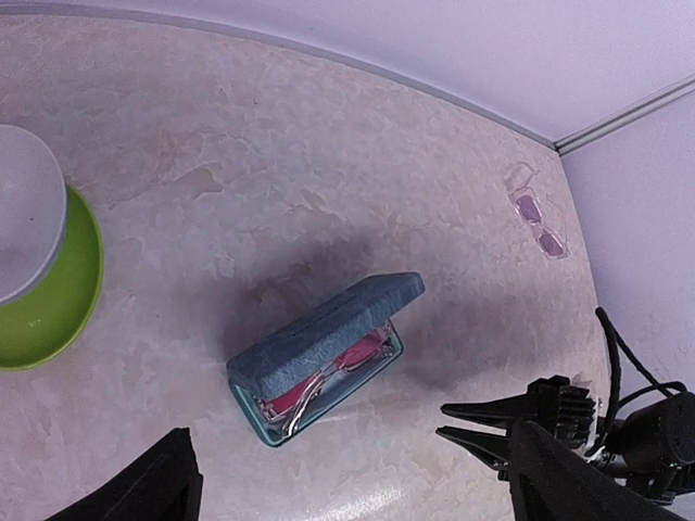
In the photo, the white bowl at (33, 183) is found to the left of the gripper.
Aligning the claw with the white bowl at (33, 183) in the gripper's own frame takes 21.3 centimetres left and 4.9 centimetres up.
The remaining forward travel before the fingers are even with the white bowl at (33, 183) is 13.6 centimetres.
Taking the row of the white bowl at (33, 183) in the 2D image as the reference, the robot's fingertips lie below it.
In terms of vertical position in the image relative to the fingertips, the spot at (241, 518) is further down.
